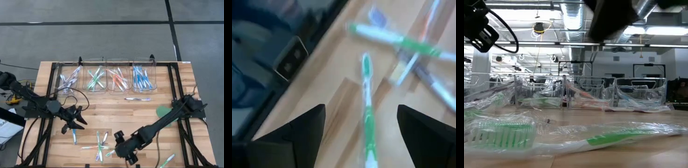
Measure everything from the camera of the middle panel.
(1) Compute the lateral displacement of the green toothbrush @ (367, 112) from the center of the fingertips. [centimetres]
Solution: Around 1.3 cm to the right.
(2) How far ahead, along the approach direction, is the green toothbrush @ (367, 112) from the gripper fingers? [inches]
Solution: About 2.5 in, forward only.
